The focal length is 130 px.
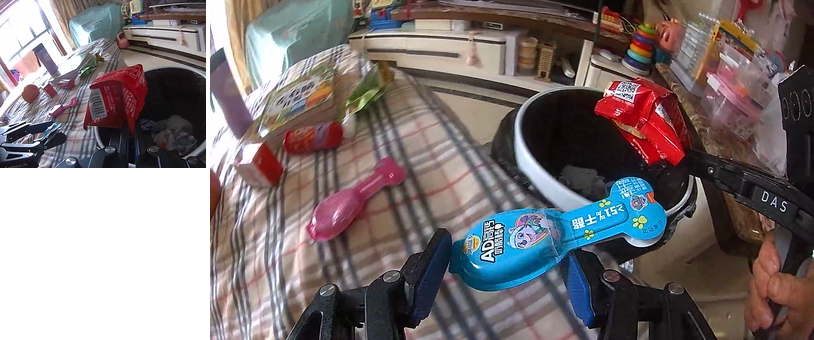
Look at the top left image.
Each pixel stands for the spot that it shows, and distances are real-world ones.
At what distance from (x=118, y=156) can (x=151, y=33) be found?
1.430m

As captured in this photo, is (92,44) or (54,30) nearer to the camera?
(92,44)

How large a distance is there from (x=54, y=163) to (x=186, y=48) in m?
1.212

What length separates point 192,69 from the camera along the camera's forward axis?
0.185 meters

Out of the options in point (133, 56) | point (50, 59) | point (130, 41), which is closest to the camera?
point (50, 59)

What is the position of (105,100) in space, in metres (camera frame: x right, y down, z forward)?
(0.002, 0.016, 0.124)

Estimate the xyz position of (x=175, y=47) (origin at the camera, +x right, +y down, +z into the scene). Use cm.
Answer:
(68.1, -37.1, 105.4)

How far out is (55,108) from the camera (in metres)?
0.333

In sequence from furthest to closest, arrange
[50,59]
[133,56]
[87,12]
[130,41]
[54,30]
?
1. [54,30]
2. [87,12]
3. [130,41]
4. [133,56]
5. [50,59]

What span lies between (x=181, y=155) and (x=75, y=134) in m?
0.207

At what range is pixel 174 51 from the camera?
114.8 cm

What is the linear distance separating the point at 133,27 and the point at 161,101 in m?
1.461

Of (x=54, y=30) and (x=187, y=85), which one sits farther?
(x=54, y=30)

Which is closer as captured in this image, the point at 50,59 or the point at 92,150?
the point at 92,150

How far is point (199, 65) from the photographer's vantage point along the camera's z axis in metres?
0.855

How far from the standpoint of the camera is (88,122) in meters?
0.128

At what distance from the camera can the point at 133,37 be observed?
162.6 centimetres

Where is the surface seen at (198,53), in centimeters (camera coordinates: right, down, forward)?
(78.9, -27.5, 83.9)

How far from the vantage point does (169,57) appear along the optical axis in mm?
1166

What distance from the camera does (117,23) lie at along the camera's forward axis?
1.727 metres

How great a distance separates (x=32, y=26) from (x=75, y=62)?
3.918 metres

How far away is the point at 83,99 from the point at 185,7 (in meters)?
1.220

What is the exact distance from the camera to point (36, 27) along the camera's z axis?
340.2 centimetres
